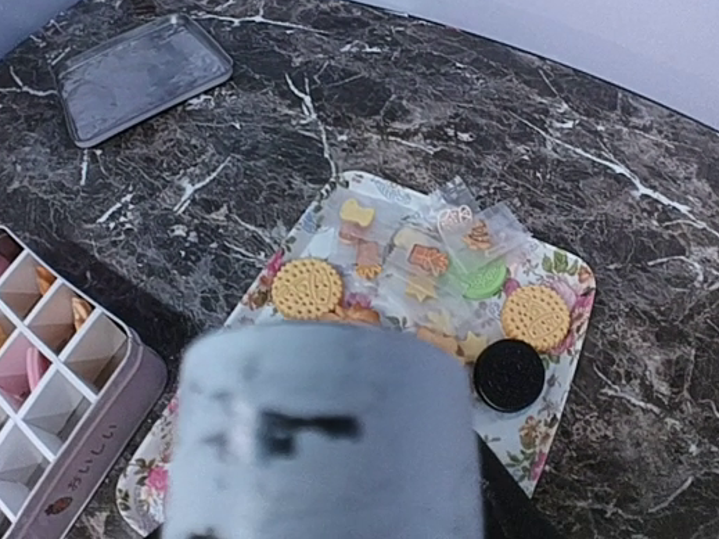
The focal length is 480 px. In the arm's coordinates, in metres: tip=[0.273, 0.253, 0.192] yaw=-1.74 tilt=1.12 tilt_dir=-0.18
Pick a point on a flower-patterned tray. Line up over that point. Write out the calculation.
Flower-patterned tray: pixel (520, 438)
Where the gripper would land: (355, 500)
Error right in the picture: about 0.099 m
Error up in the picture: about 0.031 m
Picture right, in the arm's axes = (cos(yaw), sin(yaw)) = (cos(-1.74), sin(-1.74)) = (-0.168, -0.986)
Picture up, in the arm's axes = (-sin(yaw), cos(yaw)) = (0.986, -0.168)
Move = error right * picture right + error up * picture up = 0.099 * (-0.168, -0.986) + 0.031 * (0.986, -0.168) = (0.014, -0.103) m
New position = tip + move = (0.273, 0.253) + (0.014, -0.103) = (0.287, 0.150) m
Length of the move = sqrt(0.014^2 + (-0.103)^2) = 0.104 m
Lined up already (within 0.02 m)? 0.104 >= 0.02, so no
